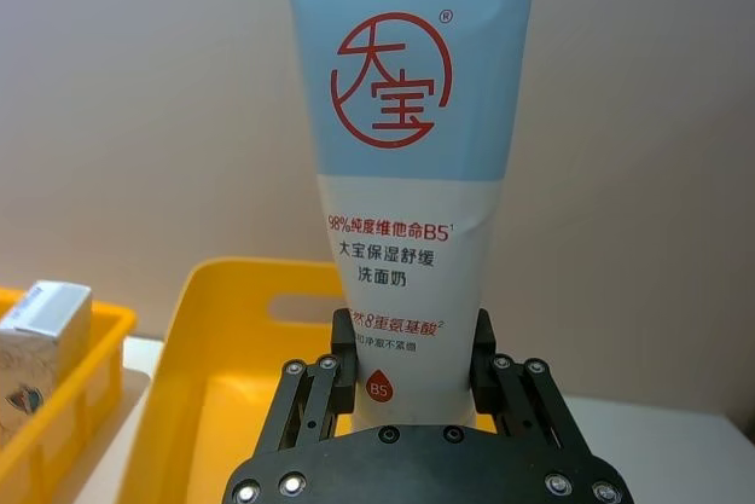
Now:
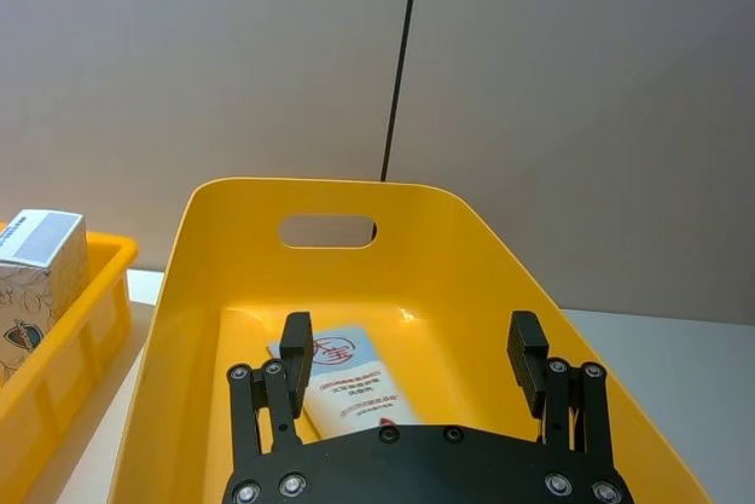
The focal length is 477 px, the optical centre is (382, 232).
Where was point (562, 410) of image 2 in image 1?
on the gripper
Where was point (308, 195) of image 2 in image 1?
[295, 276]
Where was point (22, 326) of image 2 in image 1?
[25, 390]
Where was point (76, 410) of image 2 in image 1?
[63, 472]
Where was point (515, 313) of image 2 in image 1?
moved
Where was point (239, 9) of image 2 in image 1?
[246, 115]
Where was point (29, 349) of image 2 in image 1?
[28, 412]
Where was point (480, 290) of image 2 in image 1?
hidden
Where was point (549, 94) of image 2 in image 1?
[512, 196]
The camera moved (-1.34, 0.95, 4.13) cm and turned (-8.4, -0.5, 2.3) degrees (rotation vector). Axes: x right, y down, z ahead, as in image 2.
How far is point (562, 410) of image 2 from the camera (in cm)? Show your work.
Match in image 1: it moves with the camera, so can't triangulate
Estimated depth: about 13.5 cm
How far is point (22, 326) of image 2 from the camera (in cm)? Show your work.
Match in image 1: (25, 390)
Lens distortion: small
With the camera's turn undone = (25, 390) rotated by (8.4, 0.5, -2.3) degrees = (50, 328)
Parallax in x = 50 - 22 = 28 px
Pixels from centre = 50 - 382 = -332 px
Depth = (focal length * move right - pixels from centre * move ahead) / parallax = (477 * (-1.34) - (-332) * 4.13) / 28 = (-639.18 - (-1371.16)) / 28 = 731.98 / 28 = 26.1 cm
